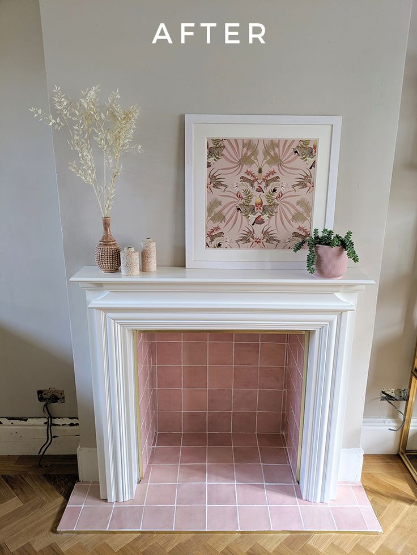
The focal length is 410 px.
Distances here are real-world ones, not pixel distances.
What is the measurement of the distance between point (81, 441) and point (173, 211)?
50.0 inches

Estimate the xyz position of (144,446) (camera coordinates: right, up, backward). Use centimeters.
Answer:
(-34, -90, -215)

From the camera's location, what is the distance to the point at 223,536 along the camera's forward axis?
1.80 meters

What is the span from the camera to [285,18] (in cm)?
163

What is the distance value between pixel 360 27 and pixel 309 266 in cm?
99

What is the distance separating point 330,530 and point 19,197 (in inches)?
84.9

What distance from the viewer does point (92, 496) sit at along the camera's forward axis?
6.61 ft

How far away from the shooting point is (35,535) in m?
1.81

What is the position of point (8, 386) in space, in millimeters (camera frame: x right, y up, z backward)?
(-1125, -611, -2277)

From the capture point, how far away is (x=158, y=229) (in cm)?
186

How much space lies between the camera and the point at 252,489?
2.04 metres

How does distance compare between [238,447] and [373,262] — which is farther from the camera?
[238,447]

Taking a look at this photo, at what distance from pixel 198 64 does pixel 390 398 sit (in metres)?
1.98

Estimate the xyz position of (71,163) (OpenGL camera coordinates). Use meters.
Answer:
(-0.59, 0.49, -1.73)

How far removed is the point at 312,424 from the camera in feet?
6.23

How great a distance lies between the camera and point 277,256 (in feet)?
6.13

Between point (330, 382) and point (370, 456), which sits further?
point (370, 456)

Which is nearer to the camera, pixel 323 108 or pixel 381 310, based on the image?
pixel 323 108

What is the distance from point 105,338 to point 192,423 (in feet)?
3.08

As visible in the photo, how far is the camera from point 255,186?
1810mm

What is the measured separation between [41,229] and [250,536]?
1755 millimetres
